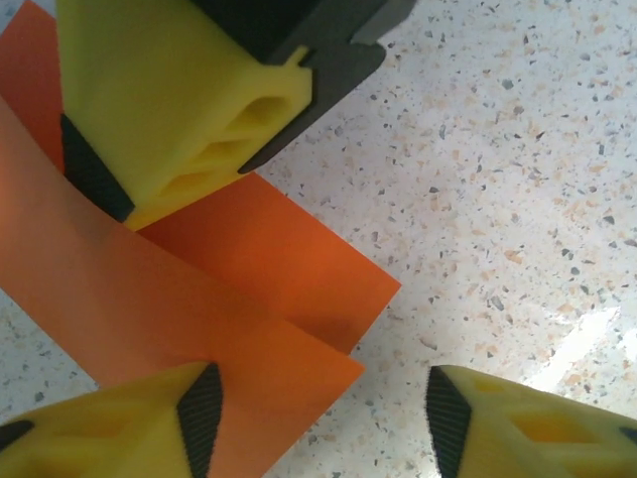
How far does pixel 547,430 sit from pixel 603,197 (cm)?
=> 9.6 cm
How far away does pixel 509,68 sit from the point where this was shot (cm)?
=> 13.9 cm
Depth estimate for pixel 603,197, please. In cm, please.
=> 13.1 cm
Order pixel 389,285 and pixel 120,387 by distance to the camera: which is closest?
=> pixel 120,387
How far into the scene is pixel 199,148, counting from the camera (cm)?
=> 6.2 cm
Find the distance between pixel 458,112 and the camera. In cm, please.
=> 13.9 cm
How far away does pixel 547,430 sit from the point where this was shot (cm)?
=> 6.9 cm
